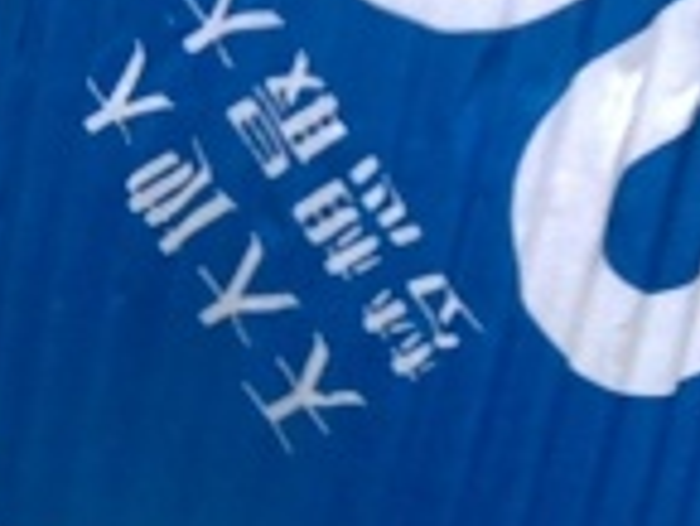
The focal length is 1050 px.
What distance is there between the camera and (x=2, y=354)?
0.200ft

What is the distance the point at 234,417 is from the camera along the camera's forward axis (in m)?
0.06

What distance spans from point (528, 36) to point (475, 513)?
26mm

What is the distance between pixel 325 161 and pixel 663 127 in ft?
0.06

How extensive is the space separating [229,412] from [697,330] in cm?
2.6

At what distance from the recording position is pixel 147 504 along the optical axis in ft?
0.20

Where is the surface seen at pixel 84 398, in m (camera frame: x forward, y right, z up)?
(0.059, -0.015, -0.008)

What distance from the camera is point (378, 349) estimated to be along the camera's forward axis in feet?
0.19

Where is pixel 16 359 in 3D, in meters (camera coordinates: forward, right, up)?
(0.061, -0.020, -0.006)

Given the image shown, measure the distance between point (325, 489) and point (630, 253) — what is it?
0.068 feet

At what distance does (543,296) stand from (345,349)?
0.035ft

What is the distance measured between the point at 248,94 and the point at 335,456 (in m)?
0.02

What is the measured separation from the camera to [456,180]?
0.185 ft

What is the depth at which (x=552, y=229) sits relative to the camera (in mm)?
58

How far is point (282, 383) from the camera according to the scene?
5.8 centimetres

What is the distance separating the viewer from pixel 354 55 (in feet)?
0.18

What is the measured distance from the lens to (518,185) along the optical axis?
0.06 metres

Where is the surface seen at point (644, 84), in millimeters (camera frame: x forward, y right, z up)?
(58, 15, 9)
